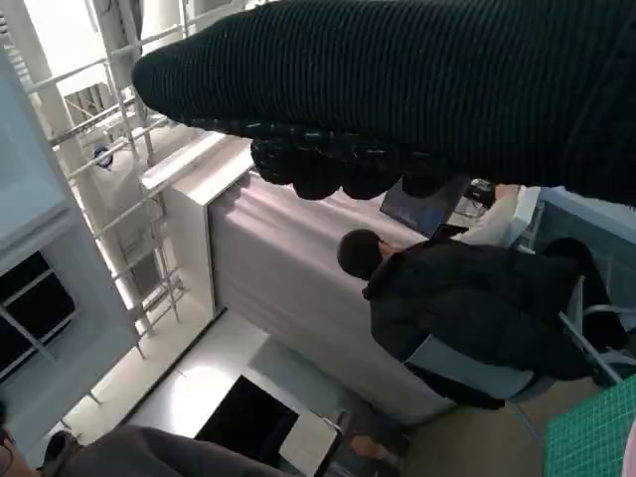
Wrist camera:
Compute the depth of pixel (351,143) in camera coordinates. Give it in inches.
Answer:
2.7 in
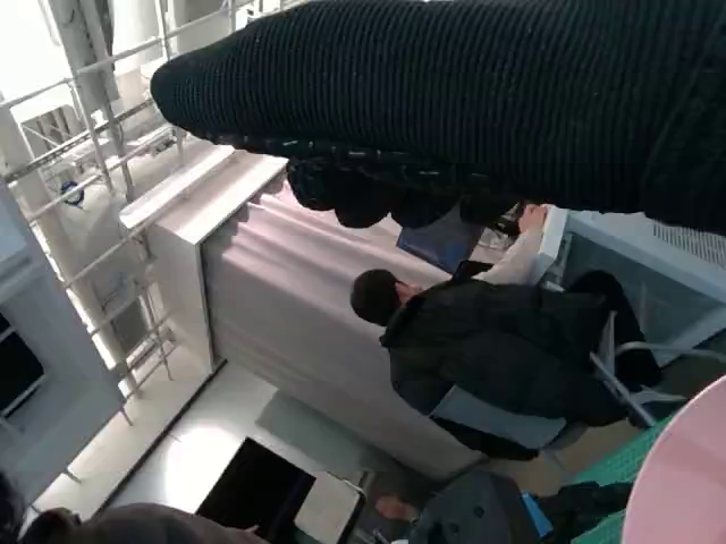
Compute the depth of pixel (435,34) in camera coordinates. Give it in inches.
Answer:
2.6 in
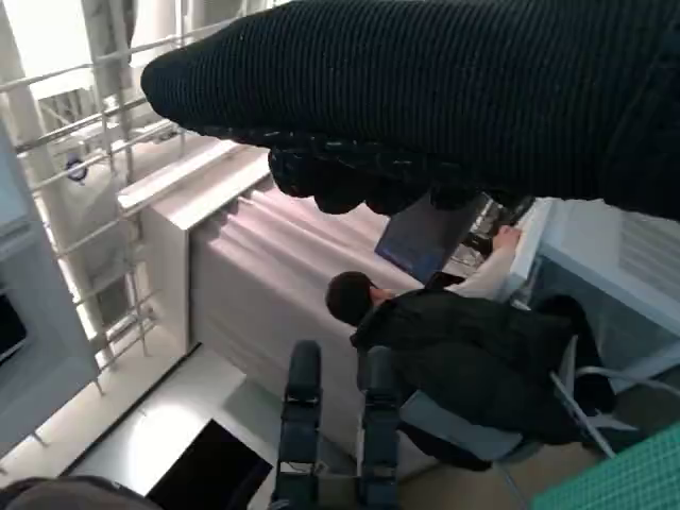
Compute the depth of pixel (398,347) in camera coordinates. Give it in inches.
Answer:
41.4 in
